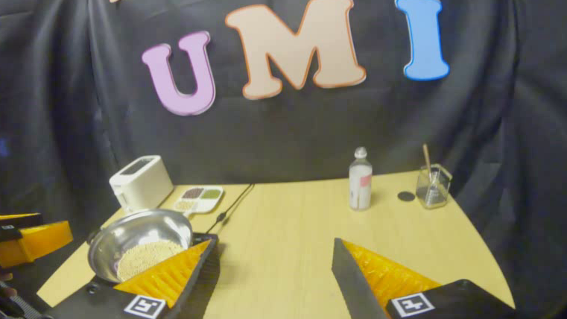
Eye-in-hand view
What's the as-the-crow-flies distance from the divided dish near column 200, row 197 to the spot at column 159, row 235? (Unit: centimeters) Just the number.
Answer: 26.2
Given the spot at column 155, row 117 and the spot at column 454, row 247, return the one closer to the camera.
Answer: spot at column 454, row 247
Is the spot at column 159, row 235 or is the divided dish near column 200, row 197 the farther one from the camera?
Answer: divided dish near column 200, row 197
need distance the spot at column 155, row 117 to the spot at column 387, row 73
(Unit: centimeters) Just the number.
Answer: 77.7
